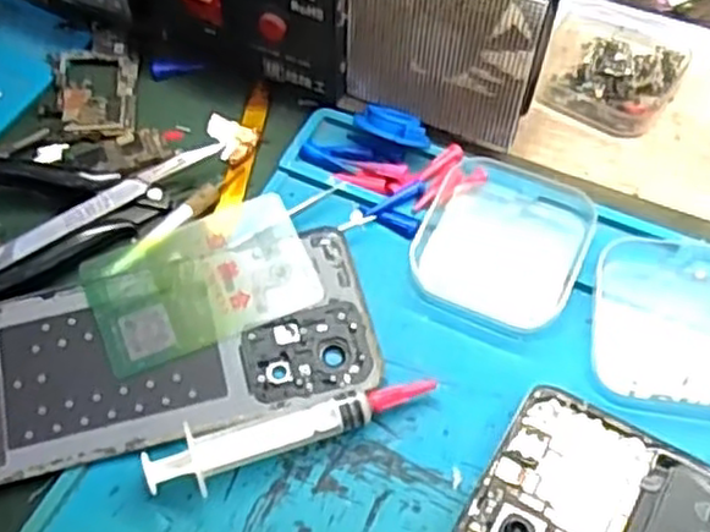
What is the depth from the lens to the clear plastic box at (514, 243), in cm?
34.1
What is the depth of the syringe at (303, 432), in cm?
29.8
